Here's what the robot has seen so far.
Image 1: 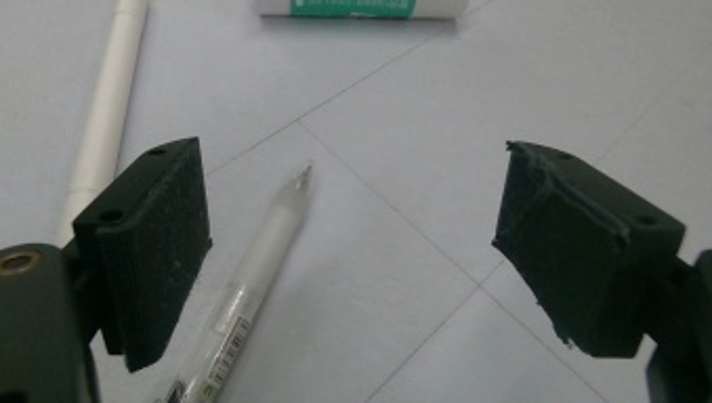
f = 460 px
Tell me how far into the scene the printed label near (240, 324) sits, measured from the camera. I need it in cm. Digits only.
12.9
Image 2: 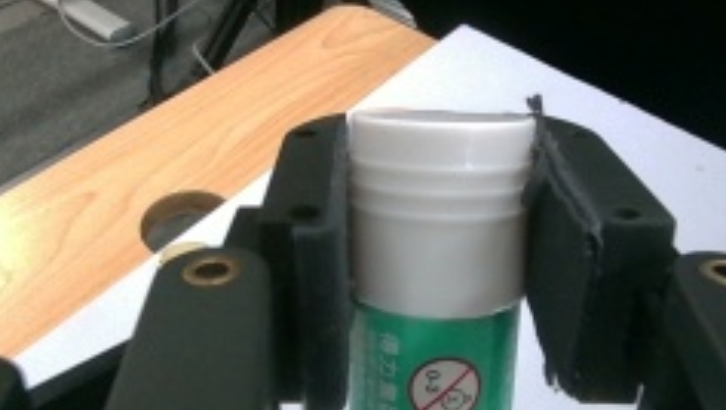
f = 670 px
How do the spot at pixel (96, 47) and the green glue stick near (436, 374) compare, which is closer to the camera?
green glue stick near (436, 374)
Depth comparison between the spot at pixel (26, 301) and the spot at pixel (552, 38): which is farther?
spot at pixel (552, 38)
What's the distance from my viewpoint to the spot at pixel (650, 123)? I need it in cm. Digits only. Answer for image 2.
42.5
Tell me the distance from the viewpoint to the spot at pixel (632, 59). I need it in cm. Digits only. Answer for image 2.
106.9
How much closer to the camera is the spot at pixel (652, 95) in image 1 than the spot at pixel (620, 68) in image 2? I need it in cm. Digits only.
87.0
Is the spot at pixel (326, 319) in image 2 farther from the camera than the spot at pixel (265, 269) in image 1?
no
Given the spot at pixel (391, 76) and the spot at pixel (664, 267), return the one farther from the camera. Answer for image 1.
spot at pixel (391, 76)
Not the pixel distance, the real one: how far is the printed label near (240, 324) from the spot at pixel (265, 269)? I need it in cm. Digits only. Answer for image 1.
1.9
